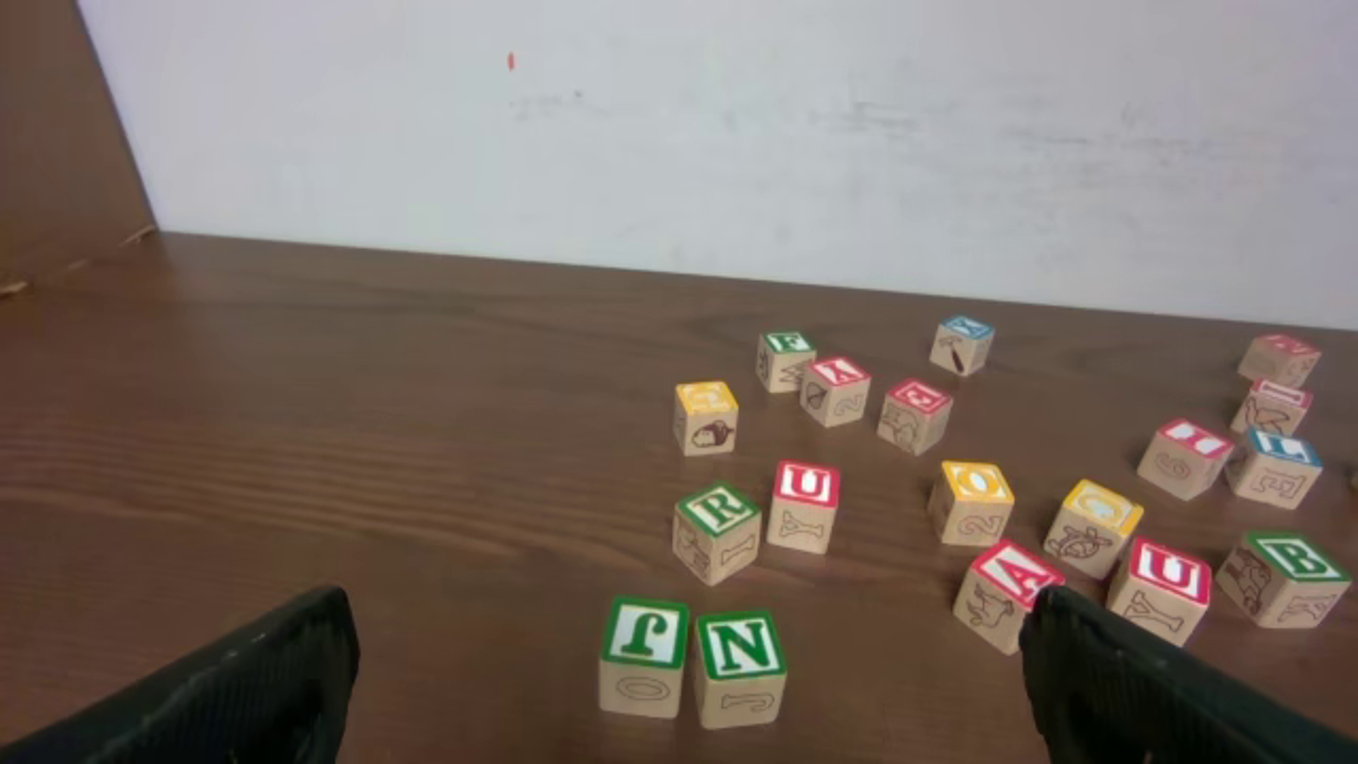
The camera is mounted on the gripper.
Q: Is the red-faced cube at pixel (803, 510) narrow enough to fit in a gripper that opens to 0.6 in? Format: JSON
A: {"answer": false}
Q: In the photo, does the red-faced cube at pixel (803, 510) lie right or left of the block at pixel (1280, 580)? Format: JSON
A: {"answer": "left"}
